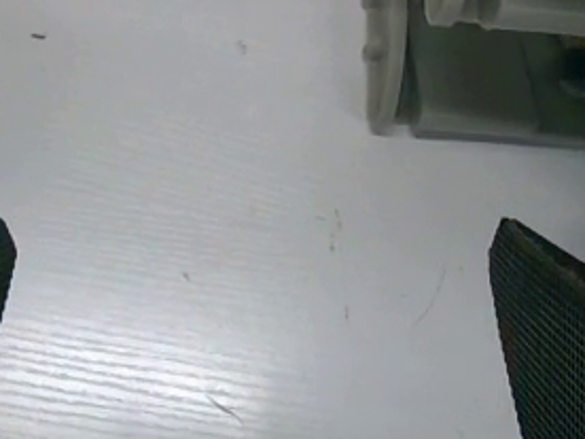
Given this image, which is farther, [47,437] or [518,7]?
[47,437]

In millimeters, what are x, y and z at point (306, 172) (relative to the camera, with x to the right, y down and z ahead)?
(6, -23, 397)

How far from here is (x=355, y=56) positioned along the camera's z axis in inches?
16.40

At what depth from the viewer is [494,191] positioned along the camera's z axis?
40.5cm

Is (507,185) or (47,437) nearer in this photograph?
(47,437)

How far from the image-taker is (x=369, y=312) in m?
0.383

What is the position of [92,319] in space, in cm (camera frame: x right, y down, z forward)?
(-8.8, 4.3, 36.8)

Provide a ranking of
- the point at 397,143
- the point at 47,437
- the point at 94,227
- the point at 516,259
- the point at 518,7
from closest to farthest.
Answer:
the point at 516,259, the point at 518,7, the point at 47,437, the point at 94,227, the point at 397,143

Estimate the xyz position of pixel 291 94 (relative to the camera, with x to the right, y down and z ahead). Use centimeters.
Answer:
(-0.1, -6.2, 40.7)

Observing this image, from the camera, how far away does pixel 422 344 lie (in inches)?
15.04

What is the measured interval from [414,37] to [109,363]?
206 mm

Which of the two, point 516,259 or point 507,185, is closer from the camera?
point 516,259

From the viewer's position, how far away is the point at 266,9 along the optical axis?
41.8 cm

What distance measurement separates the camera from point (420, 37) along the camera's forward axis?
1.307 feet

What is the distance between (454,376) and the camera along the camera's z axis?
0.379m

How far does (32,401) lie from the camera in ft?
1.169

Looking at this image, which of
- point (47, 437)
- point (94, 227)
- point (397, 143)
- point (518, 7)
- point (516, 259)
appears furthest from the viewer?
point (397, 143)

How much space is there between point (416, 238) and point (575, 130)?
0.095 meters

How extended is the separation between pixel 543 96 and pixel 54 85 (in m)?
0.238

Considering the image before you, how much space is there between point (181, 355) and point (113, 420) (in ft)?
0.127

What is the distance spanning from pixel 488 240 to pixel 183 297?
0.477ft

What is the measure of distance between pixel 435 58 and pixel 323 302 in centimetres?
12.8

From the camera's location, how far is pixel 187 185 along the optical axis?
389mm
